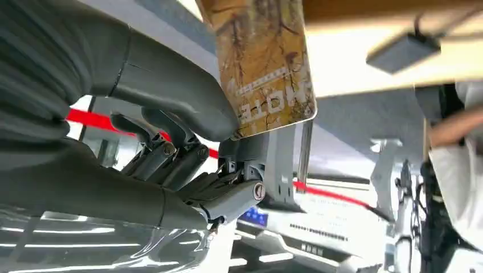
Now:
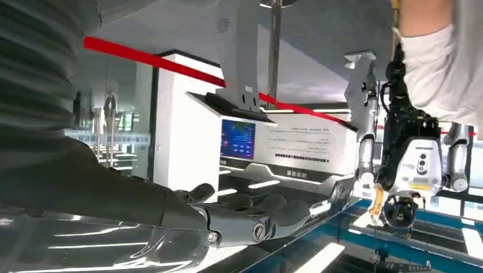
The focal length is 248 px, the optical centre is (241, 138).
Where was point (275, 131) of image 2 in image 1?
hidden
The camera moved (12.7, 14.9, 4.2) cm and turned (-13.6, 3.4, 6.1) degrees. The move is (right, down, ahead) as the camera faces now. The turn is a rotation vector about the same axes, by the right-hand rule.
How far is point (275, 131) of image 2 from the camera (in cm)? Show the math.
Match in image 1: hidden, so can't triangulate
Depth ~ 893.5 cm
